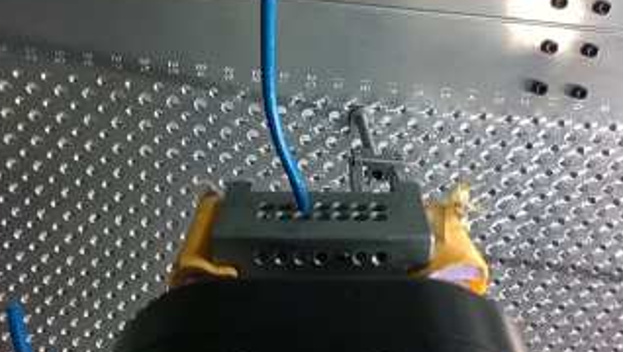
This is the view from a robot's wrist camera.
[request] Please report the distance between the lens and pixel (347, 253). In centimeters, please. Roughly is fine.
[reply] Close to 12 centimeters.
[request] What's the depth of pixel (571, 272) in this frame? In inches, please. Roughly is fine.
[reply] Looks like 19 inches.
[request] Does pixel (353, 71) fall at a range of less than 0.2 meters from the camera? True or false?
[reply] false
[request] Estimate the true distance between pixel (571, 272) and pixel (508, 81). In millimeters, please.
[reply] I'd say 177 millimeters.
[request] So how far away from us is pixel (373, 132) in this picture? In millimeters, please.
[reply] Pixel (373, 132) sits about 446 millimeters away.
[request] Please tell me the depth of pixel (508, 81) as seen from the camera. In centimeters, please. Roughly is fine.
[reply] 43 centimeters or so.
